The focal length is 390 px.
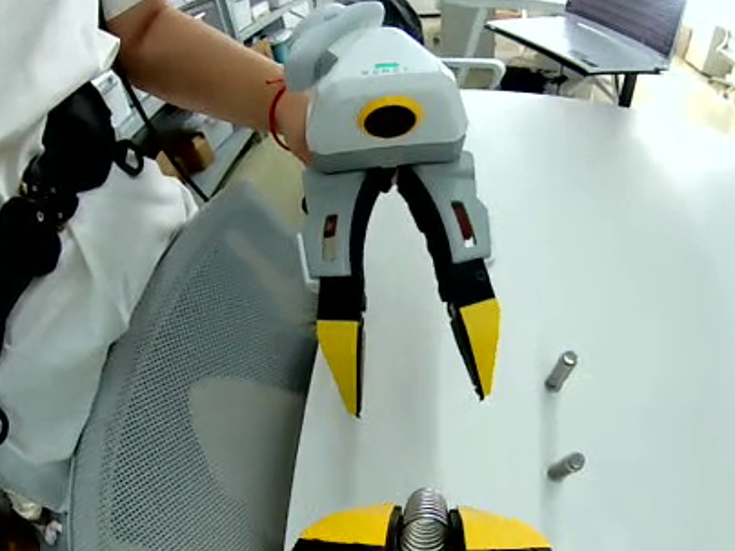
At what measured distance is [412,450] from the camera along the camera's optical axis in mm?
296

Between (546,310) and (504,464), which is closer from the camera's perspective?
(504,464)

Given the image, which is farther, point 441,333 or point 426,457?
point 441,333

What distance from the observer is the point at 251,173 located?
1.943 m

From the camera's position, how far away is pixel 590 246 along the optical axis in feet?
1.306

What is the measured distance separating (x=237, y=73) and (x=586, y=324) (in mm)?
385

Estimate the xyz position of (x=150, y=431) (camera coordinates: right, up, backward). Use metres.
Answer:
(-0.173, -0.113, -0.247)

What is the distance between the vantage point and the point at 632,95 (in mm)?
709

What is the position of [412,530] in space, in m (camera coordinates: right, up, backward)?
(0.011, -0.071, -0.090)

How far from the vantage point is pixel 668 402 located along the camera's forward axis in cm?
26.8

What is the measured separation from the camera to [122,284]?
0.229 m

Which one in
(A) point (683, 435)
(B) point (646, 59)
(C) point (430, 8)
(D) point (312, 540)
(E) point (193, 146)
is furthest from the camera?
(C) point (430, 8)

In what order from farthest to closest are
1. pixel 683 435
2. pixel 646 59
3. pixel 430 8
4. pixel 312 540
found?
1. pixel 430 8
2. pixel 646 59
3. pixel 683 435
4. pixel 312 540

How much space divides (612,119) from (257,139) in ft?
6.562

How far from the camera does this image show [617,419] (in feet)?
0.896

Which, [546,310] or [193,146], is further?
[193,146]

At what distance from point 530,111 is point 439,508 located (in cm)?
68.4

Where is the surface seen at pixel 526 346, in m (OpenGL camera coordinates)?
(0.149, -0.065, -0.336)

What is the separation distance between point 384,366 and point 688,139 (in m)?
0.734

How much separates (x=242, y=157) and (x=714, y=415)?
89.76 inches

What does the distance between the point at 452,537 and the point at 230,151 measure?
2.101 meters

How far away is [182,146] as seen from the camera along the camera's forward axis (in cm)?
165.2

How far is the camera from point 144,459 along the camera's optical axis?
0.234 m
